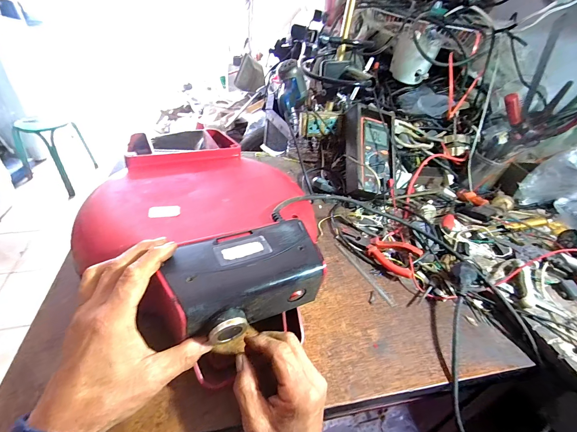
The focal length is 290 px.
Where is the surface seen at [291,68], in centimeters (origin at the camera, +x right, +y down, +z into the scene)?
(0.6, -32.4, 62.5)

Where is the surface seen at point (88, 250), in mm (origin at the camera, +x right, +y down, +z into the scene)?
(-229, 40, 331)

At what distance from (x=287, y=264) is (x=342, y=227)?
296mm

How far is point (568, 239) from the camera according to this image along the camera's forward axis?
493mm

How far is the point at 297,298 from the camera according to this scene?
0.315 meters

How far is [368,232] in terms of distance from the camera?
567mm

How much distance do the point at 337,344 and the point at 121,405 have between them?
253 mm

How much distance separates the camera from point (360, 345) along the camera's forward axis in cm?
39.2

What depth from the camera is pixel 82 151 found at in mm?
2175

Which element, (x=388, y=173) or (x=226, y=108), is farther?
(x=226, y=108)

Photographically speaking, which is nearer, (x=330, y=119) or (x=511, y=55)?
(x=330, y=119)

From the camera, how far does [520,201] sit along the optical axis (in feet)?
2.202

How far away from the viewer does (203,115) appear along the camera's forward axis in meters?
2.390

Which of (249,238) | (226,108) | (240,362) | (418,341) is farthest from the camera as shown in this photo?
(226,108)

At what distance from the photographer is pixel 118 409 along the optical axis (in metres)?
0.225

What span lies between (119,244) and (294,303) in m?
0.207

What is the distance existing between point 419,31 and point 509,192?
0.461 meters

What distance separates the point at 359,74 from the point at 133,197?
54.3 cm

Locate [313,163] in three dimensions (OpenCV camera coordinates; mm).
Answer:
(67, -142, 764)

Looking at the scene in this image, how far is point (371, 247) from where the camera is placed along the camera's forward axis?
0.515 meters

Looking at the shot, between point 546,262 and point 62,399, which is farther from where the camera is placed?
point 546,262

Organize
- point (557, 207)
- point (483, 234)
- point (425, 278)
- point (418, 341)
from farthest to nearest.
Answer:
point (557, 207) > point (483, 234) > point (425, 278) > point (418, 341)

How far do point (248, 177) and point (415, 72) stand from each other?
2.474 ft
